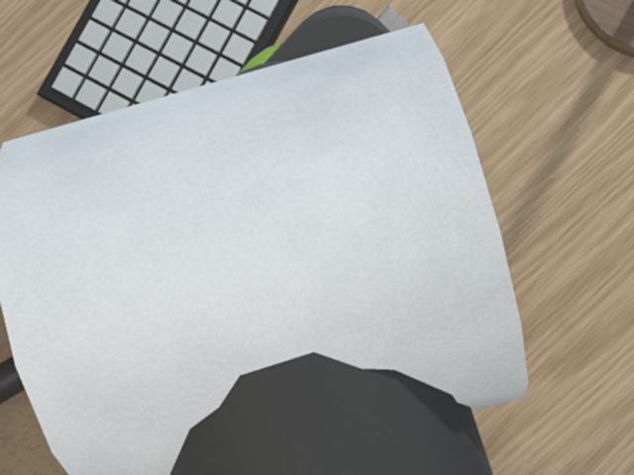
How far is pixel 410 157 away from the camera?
200 mm

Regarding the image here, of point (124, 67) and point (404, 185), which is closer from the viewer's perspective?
point (404, 185)

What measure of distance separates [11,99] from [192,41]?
0.139 metres

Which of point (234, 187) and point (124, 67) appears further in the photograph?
point (124, 67)

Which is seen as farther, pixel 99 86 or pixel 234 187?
pixel 99 86

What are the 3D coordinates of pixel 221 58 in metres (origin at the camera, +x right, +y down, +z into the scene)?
(-0.066, -0.124, 0.704)

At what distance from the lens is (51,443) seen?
20.8cm

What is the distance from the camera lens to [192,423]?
8.24 inches

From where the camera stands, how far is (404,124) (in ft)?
0.668

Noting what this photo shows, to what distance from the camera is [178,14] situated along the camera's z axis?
2.331 ft

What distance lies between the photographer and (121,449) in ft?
0.694

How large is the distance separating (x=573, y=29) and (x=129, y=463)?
1.870ft

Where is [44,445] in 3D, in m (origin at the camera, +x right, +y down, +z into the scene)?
(-0.187, 0.143, 0.699)

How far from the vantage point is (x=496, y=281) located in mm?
201

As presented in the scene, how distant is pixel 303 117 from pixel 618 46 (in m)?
0.535

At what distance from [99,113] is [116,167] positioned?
516 mm

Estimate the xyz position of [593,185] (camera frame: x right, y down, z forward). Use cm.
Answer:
(18.8, -3.5, 69.4)

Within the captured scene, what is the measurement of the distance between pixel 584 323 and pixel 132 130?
521 mm

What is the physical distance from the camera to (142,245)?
7.96 inches

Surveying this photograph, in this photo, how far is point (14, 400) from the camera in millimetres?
704
